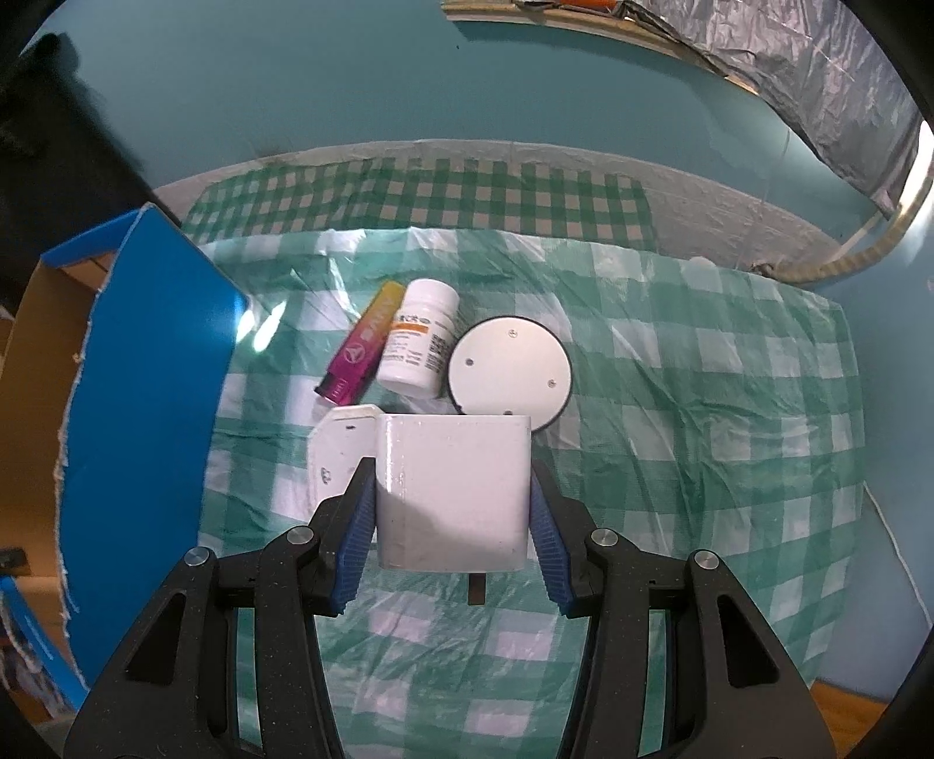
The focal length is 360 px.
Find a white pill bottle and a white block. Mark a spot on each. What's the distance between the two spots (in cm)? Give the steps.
White pill bottle: pixel (420, 341), depth ≈ 16.8 cm
White block: pixel (452, 496), depth ≈ 10.5 cm
Difference across the image ≈ 5.5 cm
Depth difference = 16.8 - 10.5 = 6.3 cm
Total distance = sqrt(difference across the image^2 + depth difference^2) = sqrt(5.5^2 + 6.3^2) = 8.4 cm
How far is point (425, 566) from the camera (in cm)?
10.2
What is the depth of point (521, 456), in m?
0.107
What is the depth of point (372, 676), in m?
0.144
